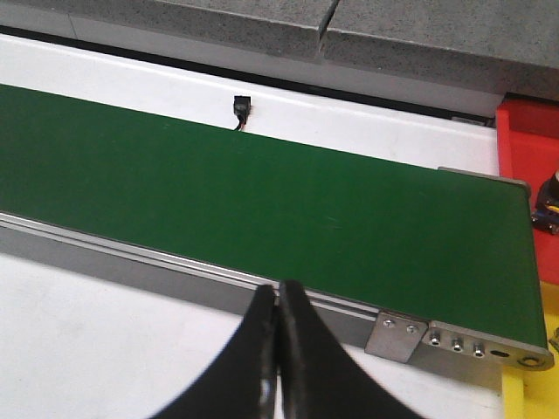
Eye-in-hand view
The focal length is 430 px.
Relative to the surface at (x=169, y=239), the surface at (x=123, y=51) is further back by 288 millimeters.
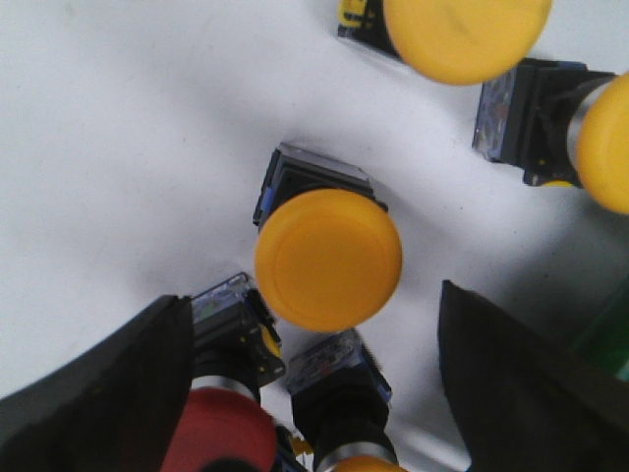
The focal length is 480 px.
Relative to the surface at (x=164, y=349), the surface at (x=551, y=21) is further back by 84 millimeters.
